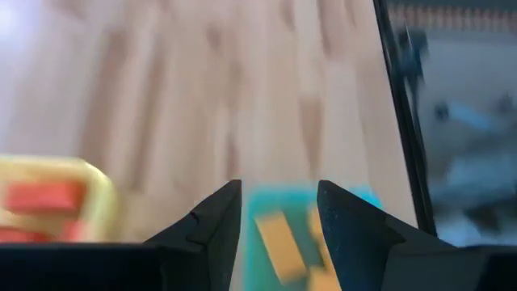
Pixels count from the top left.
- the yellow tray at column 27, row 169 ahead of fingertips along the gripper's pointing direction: 122 millimetres
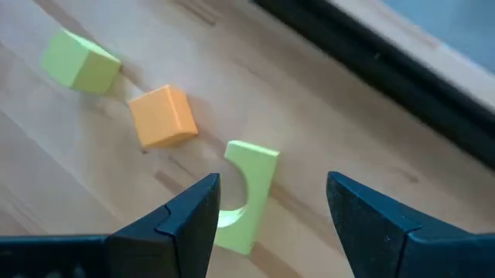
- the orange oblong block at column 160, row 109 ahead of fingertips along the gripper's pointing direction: 52 millimetres
